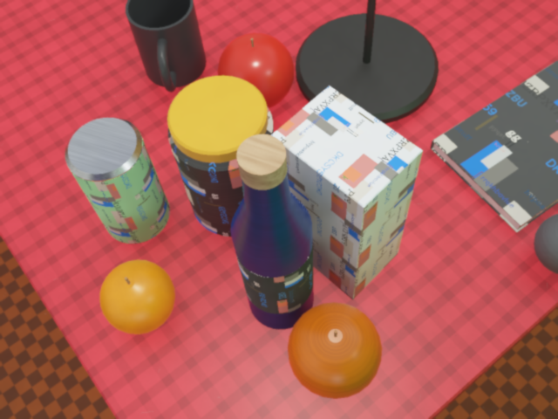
Estimate how far the box at pixel (350, 186) lies from the jar at pixel (214, 143) in the physical scene. Report lengths in cm.
Answer: About 12.3 cm
I'd like the distance from the camera to the box at pixel (350, 186). Report lengths in cm.
Answer: About 44.0 cm
quick q: the surface at (37, 83) under 100 cm from the cam?
Answer: Yes
